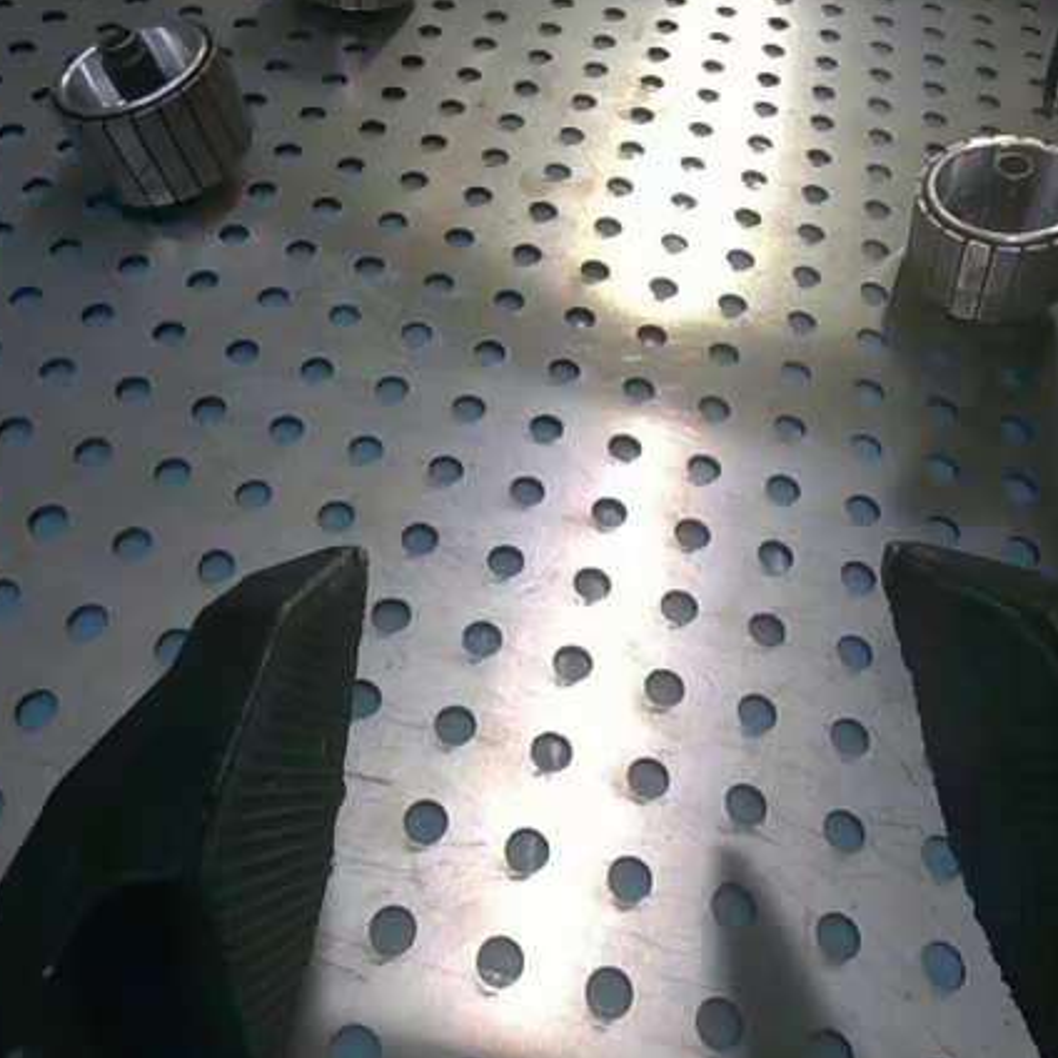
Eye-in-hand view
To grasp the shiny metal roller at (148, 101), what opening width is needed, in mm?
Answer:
Approximately 33 mm.
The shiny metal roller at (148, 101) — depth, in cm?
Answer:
Roughly 18.4 cm from the viewpoint.
